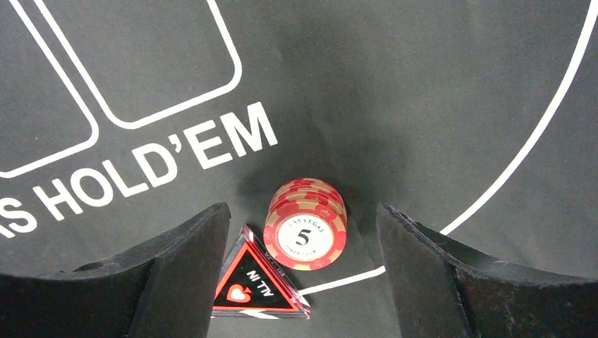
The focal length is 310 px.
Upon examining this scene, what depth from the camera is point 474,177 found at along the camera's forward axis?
154mm

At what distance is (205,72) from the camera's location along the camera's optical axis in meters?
0.138

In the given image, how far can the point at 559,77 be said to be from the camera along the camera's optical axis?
0.133 meters

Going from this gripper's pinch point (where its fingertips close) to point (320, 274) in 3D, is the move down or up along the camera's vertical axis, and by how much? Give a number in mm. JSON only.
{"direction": "down", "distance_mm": 34}

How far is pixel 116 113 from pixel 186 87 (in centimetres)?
3.8

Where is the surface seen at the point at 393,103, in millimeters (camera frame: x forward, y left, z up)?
(140, -40, 32)

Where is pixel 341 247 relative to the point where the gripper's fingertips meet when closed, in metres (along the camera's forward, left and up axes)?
(0.000, -0.020, -0.010)

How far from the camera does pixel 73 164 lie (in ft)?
0.518

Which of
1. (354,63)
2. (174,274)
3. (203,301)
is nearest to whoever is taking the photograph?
(174,274)

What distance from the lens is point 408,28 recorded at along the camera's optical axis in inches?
5.03

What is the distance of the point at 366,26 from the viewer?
0.420ft

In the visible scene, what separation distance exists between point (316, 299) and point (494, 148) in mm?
131

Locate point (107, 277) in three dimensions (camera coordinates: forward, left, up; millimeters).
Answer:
(61, 40, -21)

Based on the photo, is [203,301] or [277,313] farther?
[277,313]

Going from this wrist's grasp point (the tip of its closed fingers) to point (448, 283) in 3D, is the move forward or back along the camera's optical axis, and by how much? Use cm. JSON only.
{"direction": "back", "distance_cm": 7.1}

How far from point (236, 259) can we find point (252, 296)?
0.091 ft

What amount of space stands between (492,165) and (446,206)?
3.0 centimetres

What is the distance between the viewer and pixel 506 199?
158 millimetres

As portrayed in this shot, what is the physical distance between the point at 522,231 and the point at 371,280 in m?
0.087

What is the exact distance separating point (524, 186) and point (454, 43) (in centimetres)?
8.3

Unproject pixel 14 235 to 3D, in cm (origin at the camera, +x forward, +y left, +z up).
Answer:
(17.7, 17.0, -3.7)

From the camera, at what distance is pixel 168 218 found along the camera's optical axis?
169 mm

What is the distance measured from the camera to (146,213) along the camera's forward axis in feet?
0.553

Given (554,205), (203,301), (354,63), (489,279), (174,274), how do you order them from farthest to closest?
(554,205), (354,63), (203,301), (174,274), (489,279)

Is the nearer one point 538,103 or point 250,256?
point 538,103

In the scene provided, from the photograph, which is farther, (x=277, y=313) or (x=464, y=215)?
(x=277, y=313)

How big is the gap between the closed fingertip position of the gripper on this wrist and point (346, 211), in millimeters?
29
